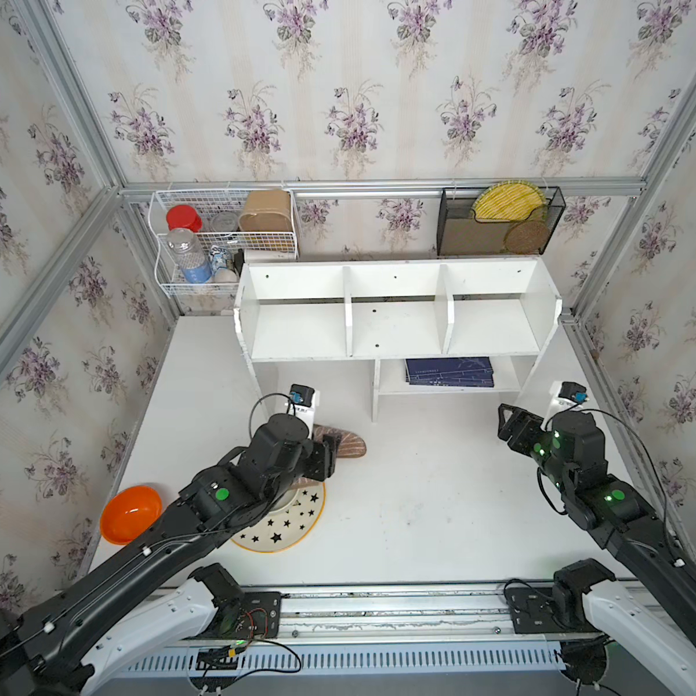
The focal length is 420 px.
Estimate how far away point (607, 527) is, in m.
0.539
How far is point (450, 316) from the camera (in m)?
0.749
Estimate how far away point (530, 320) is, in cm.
87.3
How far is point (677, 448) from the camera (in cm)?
93.6
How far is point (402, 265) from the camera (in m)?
0.814
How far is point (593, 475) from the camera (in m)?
0.596
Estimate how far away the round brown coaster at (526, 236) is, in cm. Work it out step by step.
Edge pixels: (504, 236), (548, 236)
Physical size ≈ 10.3 cm
Size in pixels = 548 - 504 = 44 px
Depth = focal length * physical size / size in pixels = 420 * 10.3 / 44 = 98.3 cm
